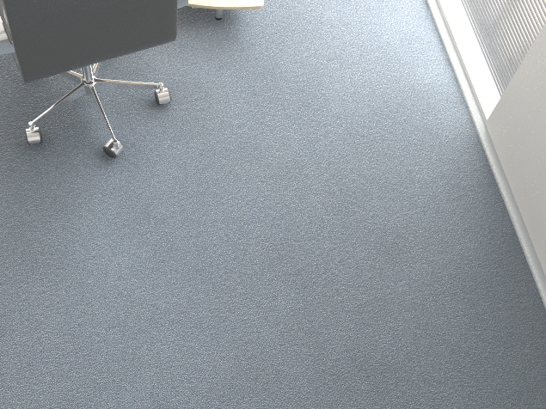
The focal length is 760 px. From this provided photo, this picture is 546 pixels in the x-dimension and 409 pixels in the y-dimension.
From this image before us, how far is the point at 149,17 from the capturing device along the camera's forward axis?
7.59ft

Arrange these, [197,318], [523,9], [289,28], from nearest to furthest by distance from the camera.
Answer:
1. [197,318]
2. [523,9]
3. [289,28]

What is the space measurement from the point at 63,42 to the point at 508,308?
5.65 feet

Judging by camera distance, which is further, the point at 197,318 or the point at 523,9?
the point at 523,9

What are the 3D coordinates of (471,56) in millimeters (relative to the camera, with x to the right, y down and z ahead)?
(824, -614, 3170)

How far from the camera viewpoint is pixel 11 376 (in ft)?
7.80

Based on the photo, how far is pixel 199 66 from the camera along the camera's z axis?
3052mm

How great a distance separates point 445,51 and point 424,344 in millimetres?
1321

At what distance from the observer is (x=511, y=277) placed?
108 inches

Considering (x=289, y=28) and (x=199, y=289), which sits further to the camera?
(x=289, y=28)

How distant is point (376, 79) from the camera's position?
312 centimetres

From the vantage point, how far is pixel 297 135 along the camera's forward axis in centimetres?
294

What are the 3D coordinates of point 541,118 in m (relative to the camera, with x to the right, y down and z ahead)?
(0.93, -0.30, 2.63)

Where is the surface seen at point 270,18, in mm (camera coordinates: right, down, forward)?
(-9, -773, 3218)

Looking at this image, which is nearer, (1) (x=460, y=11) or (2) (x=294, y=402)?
(2) (x=294, y=402)

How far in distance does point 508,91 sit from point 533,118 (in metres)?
0.19

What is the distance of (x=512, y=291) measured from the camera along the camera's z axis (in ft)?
8.88

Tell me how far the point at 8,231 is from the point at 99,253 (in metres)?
0.32

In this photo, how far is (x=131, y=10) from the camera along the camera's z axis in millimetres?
2250

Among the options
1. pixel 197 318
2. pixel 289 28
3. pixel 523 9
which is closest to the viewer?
pixel 197 318

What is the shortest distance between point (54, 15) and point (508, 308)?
5.80ft

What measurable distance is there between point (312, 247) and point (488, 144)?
0.85 metres

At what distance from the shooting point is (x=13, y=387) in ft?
7.75
